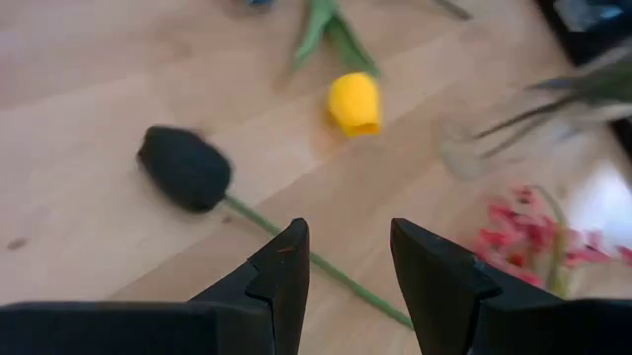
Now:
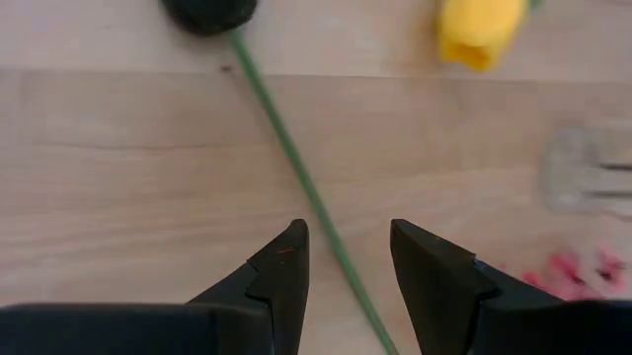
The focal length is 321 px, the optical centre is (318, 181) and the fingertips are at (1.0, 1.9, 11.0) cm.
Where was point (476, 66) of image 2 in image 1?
[370, 131]
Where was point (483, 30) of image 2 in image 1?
[361, 112]
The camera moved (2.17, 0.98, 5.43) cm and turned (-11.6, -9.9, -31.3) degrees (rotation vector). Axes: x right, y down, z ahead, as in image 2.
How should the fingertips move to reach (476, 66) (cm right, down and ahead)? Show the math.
In image 1: (370, 131)
Lens distortion: small
Corrected for the turn = (370, 131) rotated by (11.6, 9.9, 31.3) degrees = (469, 115)
Parallax in y = 115 − 66 = 49 px
Pixels from centre = 115 − 181 = -66 px
Depth = (focal length × move down − pixels from centre × move ahead) ÷ parallax = (321 × 0.98 − (-66) × 5.43) ÷ 49 = (314.58 − (-358.38)) ÷ 49 = 672.96 ÷ 49 = 13.7 cm
Right of the camera = (x − centre x) × depth ÷ focal length = (476 − 318) × 13.7 ÷ 321 = 6.7 cm
Down from the camera = (y − centre y) × depth ÷ focal length = (66 − 181) × 13.7 ÷ 321 = -4.9 cm
Offset = (right, down, depth) − fingertips = (6.7, -4.9, 13.7) − (1.0, 1.9, 11.0) = (5.7, -6.8, 2.7) cm
If I closed now, would that point be between the fingertips? no
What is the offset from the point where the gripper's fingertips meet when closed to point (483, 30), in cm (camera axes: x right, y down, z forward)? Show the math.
In image 1: (361, 112)
Lens distortion: small
Corrected for the turn = (361, 112) rotated by (11.6, 9.9, 31.3) degrees = (473, 91)
Parallax in y = 91 − 30 = 61 px
Pixels from centre = 91 − 181 = -90 px
Depth = (focal length × move down − pixels from centre × move ahead) ÷ parallax = (321 × 0.98 − (-90) × 5.43) ÷ 61 = (314.58 − (-488.7)) ÷ 61 = 803.28 ÷ 61 = 13.2 cm
Right of the camera = (x − centre x) × depth ÷ focal length = (483 − 318) × 13.2 ÷ 321 = 6.8 cm
Down from the camera = (y − centre y) × depth ÷ focal length = (30 − 181) × 13.2 ÷ 321 = -6.2 cm
Offset = (right, down, depth) − fingertips = (6.8, -6.2, 13.2) − (1.0, 1.9, 11.0) = (5.8, -8.1, 2.2) cm
If I closed now, would that point be between the fingertips? no
